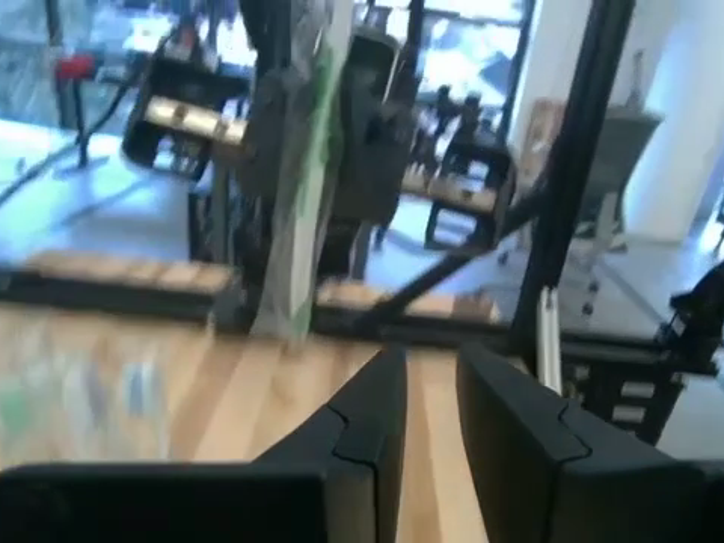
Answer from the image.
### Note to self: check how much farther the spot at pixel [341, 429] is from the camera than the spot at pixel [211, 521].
29 mm

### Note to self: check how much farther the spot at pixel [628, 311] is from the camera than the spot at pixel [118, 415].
2141 mm

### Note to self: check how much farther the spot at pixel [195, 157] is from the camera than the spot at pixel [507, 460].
165 mm

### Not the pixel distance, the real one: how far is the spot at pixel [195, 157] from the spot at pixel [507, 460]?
211 mm

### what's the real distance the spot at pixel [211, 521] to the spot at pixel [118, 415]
519 mm

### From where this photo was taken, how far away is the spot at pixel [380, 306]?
651 mm

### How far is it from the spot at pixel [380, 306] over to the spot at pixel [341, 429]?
587 mm

